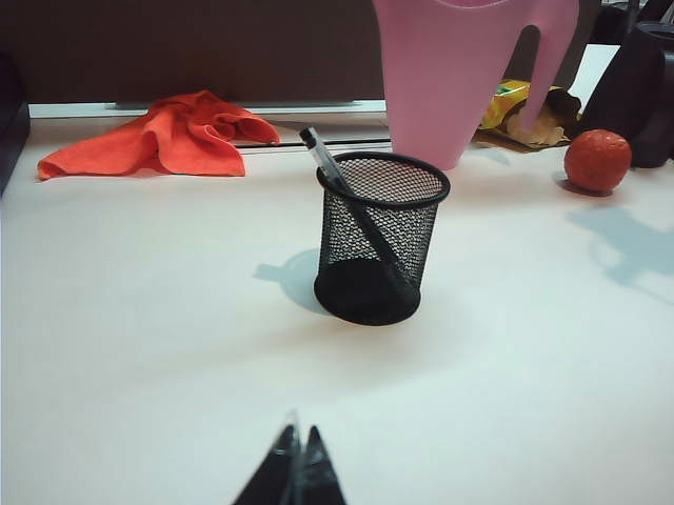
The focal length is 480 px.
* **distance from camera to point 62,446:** 238 millimeters
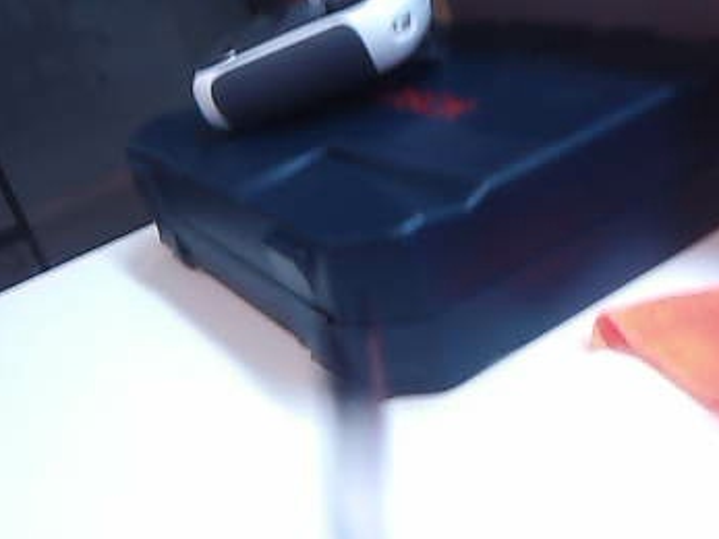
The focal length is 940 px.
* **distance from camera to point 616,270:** 477 millimeters
